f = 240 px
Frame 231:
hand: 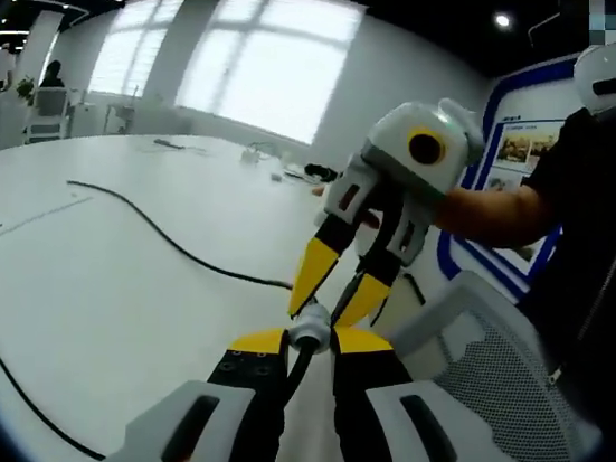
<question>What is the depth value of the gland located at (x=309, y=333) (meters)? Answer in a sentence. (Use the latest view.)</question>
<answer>That's 0.11 m.</answer>
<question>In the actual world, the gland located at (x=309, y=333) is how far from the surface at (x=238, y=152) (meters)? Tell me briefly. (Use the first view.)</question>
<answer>Around 1.49 m.</answer>
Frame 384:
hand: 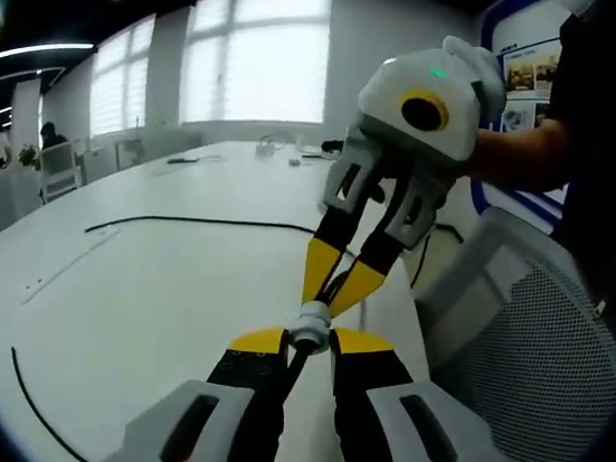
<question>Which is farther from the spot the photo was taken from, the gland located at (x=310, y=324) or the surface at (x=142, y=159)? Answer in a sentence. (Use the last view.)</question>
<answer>The surface at (x=142, y=159) is further away.</answer>
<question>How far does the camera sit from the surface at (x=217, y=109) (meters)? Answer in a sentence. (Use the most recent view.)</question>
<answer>It's 2.32 m away.</answer>
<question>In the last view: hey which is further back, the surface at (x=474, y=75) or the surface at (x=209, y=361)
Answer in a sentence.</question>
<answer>The surface at (x=209, y=361), it's more distant.</answer>
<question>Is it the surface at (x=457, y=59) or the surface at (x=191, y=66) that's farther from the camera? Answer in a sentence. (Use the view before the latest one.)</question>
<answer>I think the surface at (x=191, y=66).</answer>
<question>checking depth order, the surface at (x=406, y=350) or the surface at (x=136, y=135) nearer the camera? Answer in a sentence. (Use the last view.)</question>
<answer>That's the surface at (x=406, y=350).</answer>
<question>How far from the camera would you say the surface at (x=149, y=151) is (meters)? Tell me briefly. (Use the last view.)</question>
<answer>Estimated at 2.61 m.</answer>
